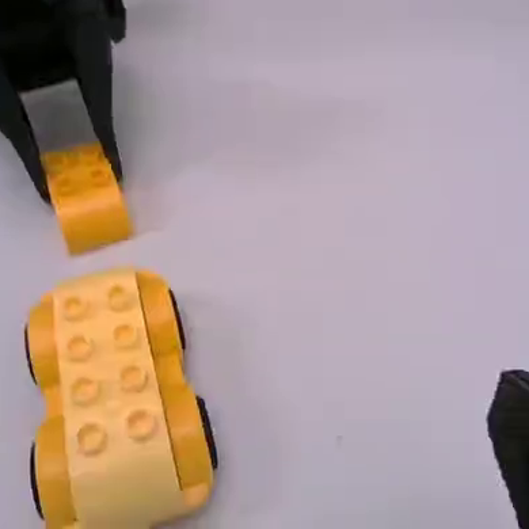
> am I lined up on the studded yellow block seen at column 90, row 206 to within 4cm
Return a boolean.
false
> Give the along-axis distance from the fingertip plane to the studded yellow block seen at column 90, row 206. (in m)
0.157
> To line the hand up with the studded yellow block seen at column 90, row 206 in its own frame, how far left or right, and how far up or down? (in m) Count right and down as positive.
[-0.071, 0.036]
